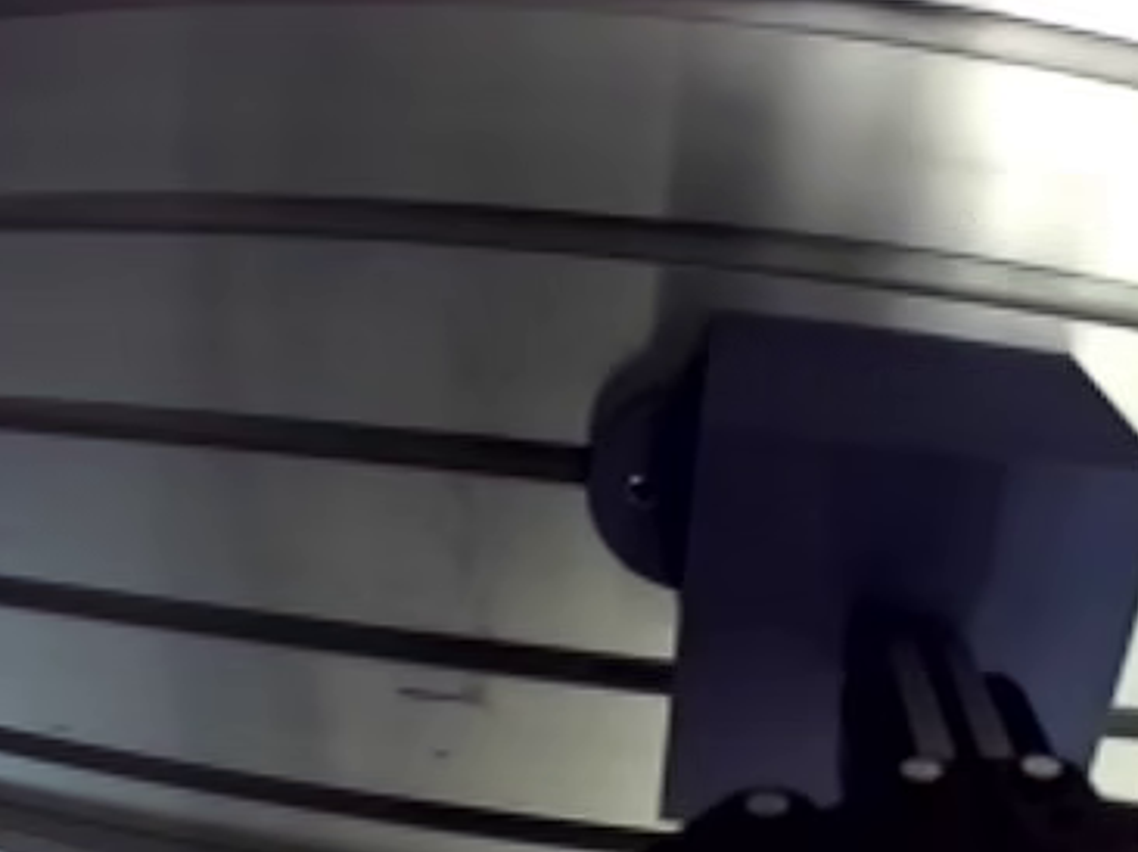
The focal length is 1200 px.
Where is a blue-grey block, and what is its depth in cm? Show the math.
Position in the image: (928, 480)
Endpoints: (686, 564), (1135, 605)
Apparent span = sqrt((1135 - 686)**2 + (605 - 564)**2) = 451 px
True span ~ 7.2 cm
Depth = focal length * true span / apparent span = 1200 * 7.2 / 451 = 19.2 cm
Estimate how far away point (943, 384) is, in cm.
20.5
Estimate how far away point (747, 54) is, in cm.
21.3
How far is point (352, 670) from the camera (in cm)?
27.8
